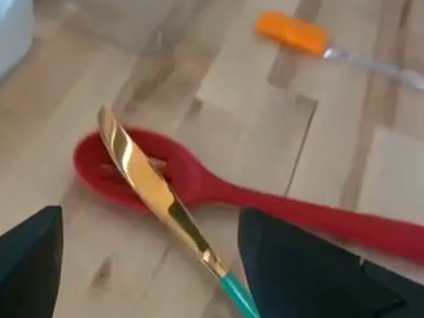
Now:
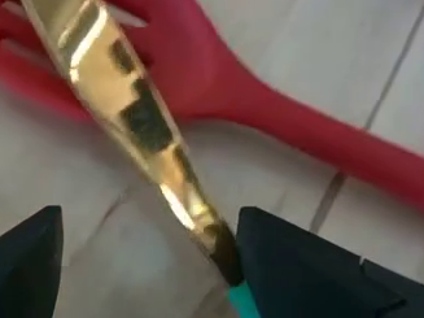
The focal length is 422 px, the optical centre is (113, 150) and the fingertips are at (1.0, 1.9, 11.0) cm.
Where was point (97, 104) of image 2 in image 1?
[151, 204]
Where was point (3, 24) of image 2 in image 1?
[103, 175]
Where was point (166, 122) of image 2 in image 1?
[182, 207]
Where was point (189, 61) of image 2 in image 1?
[189, 177]
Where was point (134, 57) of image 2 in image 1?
[163, 179]
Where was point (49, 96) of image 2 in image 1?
[129, 204]
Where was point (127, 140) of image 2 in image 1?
[167, 219]
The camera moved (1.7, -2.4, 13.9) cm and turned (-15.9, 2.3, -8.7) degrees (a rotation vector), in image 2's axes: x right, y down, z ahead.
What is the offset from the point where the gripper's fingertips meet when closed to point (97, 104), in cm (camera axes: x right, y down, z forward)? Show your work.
In image 1: (151, 204)
Lens distortion: small
Without the rotation = (151, 204) rotated by (15.9, -2.3, 8.7) degrees = (134, 90)
Disparity in x = 134 - 97 = 37 px
Pixels from centre = 134 - 113 = 21 px
Depth = (focal length * move right - pixels from centre * move ahead) / disparity = (422 * 1.7 - 21 * 13.9) / 37 = (717.4 - 291.9) / 37 = 425.5 / 37 = 11.5 cm
Right of the camera = (x - centre x) * depth / focal length = (97 - 113) * 11.5 / 422 = -0.4 cm
Down from the camera = (y - centre y) * depth / focal length = (104 - 150) * 11.5 / 422 = -1.3 cm
From the fingertips = (right, down, depth) - fingertips = (-0.4, -1.3, 11.5) - (1.0, 1.9, 11.0) = (-1.4, -3.2, 0.5) cm
If I closed now, would that point be between the fingertips? no
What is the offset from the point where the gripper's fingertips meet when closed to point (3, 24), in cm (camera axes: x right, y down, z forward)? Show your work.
In image 1: (103, 175)
Lens distortion: small
Without the rotation = (103, 175) rotated by (15.9, -2.3, 8.7) degrees = (91, 54)
Disparity in x = 91 - 3 = 88 px
Pixels from centre = 91 - 113 = -22 px
Depth = (focal length * move right - pixels from centre * move ahead) / disparity = (422 * 1.7 - (-22) * 13.9) / 88 = (717.4 - (-305.8)) / 88 = 1023.2 / 88 = 11.6 cm
Right of the camera = (x - centre x) * depth / focal length = (3 - 113) * 11.6 / 422 = -3.0 cm
Down from the camera = (y - centre y) * depth / focal length = (24 - 150) * 11.6 / 422 = -3.5 cm
From the fingertips = (right, down, depth) - fingertips = (-3.0, -3.5, 11.6) - (1.0, 1.9, 11.0) = (-4.0, -5.4, 0.6) cm
If I closed now, would that point be between the fingertips? no
